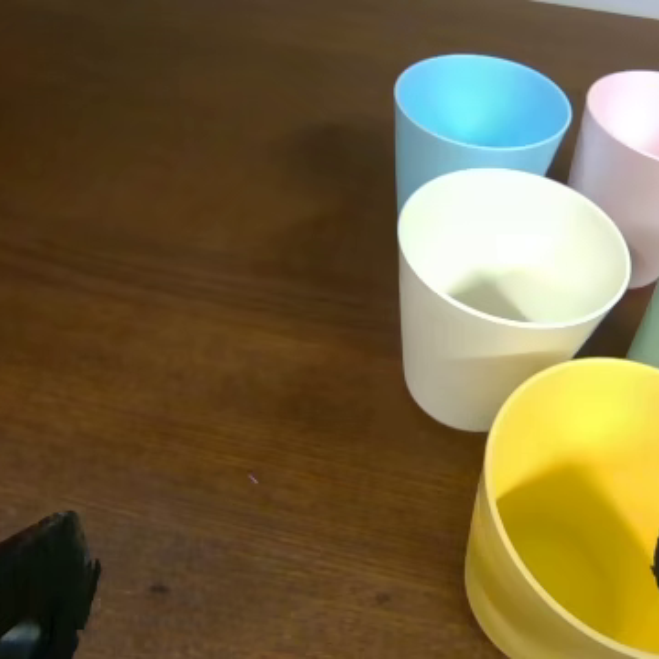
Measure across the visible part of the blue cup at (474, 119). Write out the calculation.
Physical span ≈ 7.7 cm
Endpoints: (396, 137), (566, 98)
Apparent span = √((566 - 396)² + (137 - 98)²) = 174 px
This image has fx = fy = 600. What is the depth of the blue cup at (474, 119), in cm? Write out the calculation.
Distance from the camera = focal length · physical span / apparent span = 600 · 7.7 / 174 = 26.6 cm
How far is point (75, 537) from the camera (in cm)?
9.1
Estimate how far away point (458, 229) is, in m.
0.231
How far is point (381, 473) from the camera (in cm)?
23.4
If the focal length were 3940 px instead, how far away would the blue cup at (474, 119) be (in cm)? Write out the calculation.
Distance from the camera = focal length · physical span / apparent span = 3940 · 7.7 / 174 = 174.4 cm
